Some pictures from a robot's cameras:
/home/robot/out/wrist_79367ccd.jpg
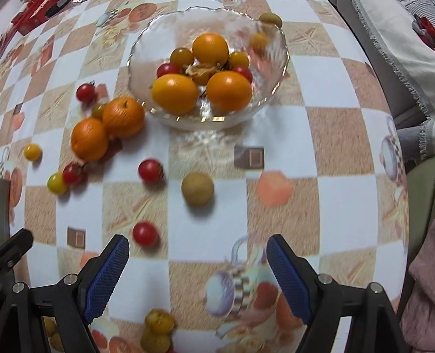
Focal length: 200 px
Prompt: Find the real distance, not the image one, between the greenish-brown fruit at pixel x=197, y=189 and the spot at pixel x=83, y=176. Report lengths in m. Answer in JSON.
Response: {"answer_m": 0.116}

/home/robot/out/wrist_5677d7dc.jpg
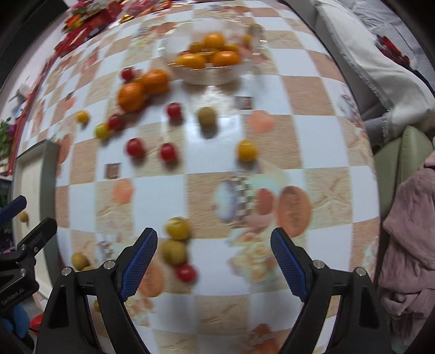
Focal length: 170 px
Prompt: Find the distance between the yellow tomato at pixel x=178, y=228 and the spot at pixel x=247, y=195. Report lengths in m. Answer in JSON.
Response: {"answer_m": 0.073}

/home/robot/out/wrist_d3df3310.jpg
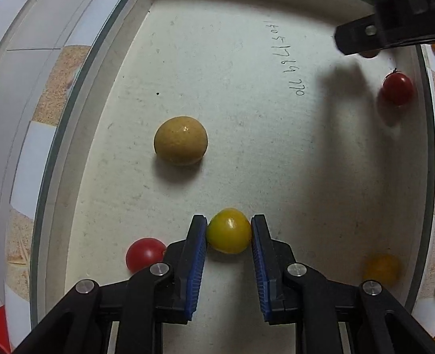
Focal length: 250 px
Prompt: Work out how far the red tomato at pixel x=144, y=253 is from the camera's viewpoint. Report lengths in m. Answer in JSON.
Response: {"answer_m": 0.115}

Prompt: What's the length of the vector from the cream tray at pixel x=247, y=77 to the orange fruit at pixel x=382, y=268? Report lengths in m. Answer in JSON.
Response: {"answer_m": 0.141}

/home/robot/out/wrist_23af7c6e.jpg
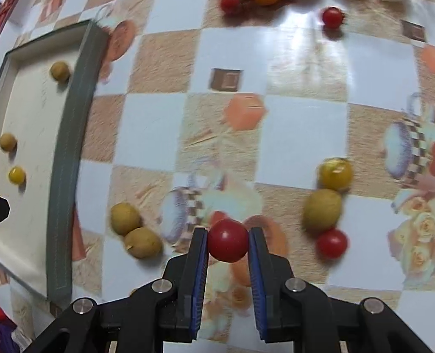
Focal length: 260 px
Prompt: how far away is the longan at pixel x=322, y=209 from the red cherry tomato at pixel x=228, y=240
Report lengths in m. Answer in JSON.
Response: {"answer_m": 0.070}

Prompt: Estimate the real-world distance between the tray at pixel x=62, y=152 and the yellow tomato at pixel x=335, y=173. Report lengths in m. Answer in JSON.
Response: {"answer_m": 0.226}

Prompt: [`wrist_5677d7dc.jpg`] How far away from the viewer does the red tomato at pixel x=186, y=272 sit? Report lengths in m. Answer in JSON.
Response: {"answer_m": 0.143}

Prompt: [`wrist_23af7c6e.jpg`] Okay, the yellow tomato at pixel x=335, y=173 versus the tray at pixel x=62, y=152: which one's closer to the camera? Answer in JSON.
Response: {"answer": "yellow tomato"}

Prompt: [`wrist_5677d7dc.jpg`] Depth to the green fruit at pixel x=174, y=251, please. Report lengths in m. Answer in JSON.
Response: {"answer_m": 0.141}

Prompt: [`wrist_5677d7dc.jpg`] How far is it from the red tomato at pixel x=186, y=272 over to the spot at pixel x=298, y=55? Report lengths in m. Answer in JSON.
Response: {"answer_m": 0.325}

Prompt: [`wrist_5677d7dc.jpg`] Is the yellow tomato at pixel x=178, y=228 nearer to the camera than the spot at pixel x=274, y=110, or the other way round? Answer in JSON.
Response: {"answer": "yellow tomato at pixel x=178, y=228"}

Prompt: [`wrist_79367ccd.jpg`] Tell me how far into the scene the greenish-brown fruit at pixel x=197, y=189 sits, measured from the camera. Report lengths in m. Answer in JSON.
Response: {"answer_m": 0.140}

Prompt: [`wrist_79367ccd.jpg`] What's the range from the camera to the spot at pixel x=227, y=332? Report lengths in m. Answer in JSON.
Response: {"answer_m": 0.137}

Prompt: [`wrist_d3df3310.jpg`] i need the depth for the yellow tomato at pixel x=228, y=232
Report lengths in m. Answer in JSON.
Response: {"answer_m": 0.110}

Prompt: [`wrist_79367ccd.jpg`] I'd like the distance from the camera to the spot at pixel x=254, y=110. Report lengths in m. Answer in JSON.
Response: {"answer_m": 0.126}

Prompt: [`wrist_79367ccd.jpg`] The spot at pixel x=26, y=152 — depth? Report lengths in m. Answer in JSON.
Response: {"answer_m": 0.152}

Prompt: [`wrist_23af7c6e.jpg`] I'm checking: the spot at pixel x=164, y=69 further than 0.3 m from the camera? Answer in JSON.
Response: {"answer": false}

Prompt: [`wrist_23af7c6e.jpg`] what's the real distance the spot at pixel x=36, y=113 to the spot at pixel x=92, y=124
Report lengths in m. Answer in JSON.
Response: {"answer_m": 0.107}

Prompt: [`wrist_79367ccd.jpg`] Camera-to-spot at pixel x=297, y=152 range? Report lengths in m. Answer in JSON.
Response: {"answer_m": 0.163}

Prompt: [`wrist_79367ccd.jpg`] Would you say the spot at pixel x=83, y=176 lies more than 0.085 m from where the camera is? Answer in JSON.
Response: {"answer": true}

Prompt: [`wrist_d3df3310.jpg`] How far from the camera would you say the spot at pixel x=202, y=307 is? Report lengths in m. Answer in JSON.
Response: {"answer_m": 0.126}

